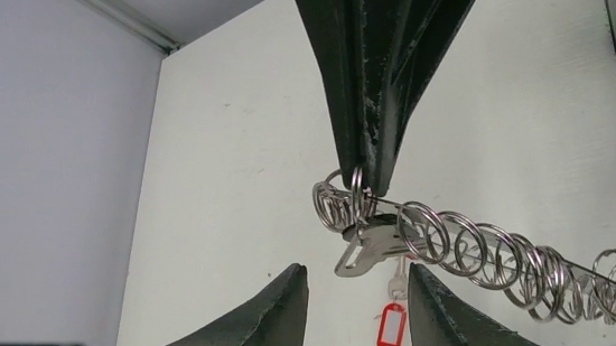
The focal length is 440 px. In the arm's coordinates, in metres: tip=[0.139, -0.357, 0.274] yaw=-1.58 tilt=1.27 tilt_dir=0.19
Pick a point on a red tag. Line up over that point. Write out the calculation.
Red tag: pixel (389, 340)
Spot straight below the gripper: (533, 331)
Error right in the image ≈ -0.131 m
Error up in the image ≈ -0.003 m
Image right, in the arm's axes = (cos(yaw), sin(yaw)) = (cos(-1.58), sin(-1.58)) = (-0.009, -1.000)
Image up, in the arm's axes = (-sin(yaw), cos(yaw)) = (1.000, -0.009)
Move = error right × image right + error up × image up = -0.131 × (-0.009, -1.000) + (-0.003) × (1.000, -0.009) = (-0.002, 0.131) m
Target = tip + move = (0.139, -0.357) + (-0.002, 0.131) = (0.137, -0.226) m
Distance to move = √((-0.002)² + 0.131²) = 0.131 m
Lined up already (within 0.02 m)? 0.131 ≥ 0.02, so no
